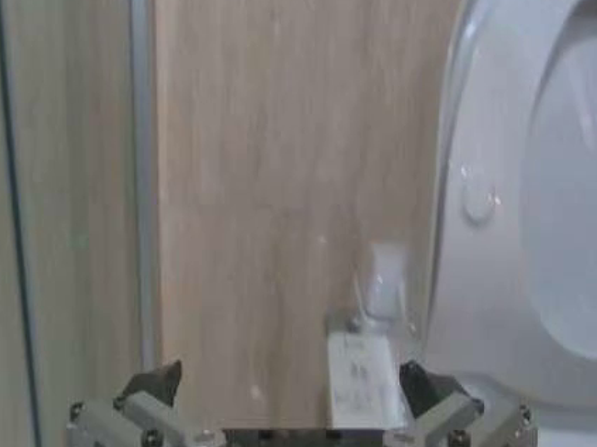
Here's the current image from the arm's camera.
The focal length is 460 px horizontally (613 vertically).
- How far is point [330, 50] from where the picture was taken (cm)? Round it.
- 82cm
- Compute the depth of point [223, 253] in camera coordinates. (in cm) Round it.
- 89cm
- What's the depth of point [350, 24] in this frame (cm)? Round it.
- 81cm
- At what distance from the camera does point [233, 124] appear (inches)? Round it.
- 33in
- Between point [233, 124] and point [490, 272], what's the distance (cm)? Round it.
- 50cm
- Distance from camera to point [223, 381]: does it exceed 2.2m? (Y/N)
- N
